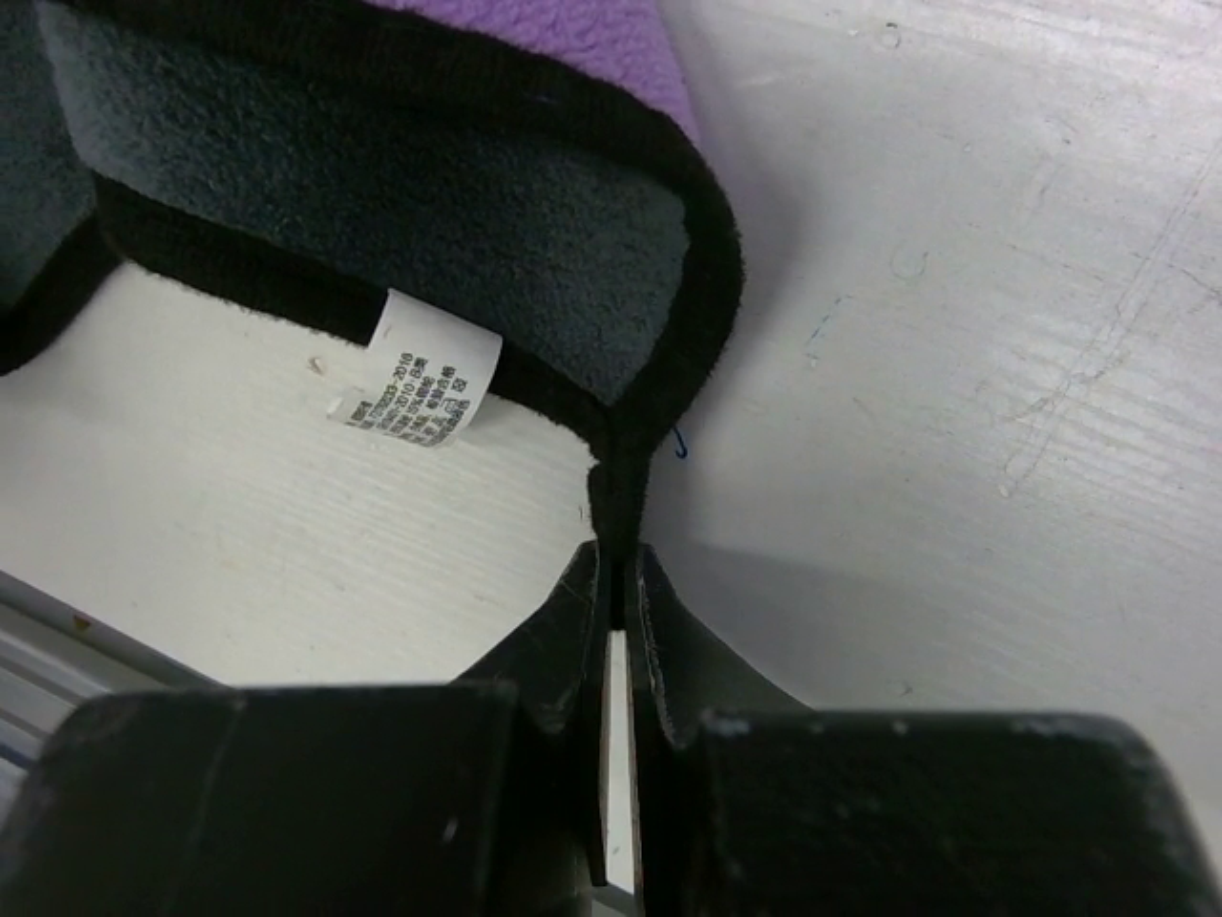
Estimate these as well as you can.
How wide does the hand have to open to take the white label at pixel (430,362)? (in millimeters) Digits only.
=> 20
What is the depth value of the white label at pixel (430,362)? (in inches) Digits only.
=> 4.8
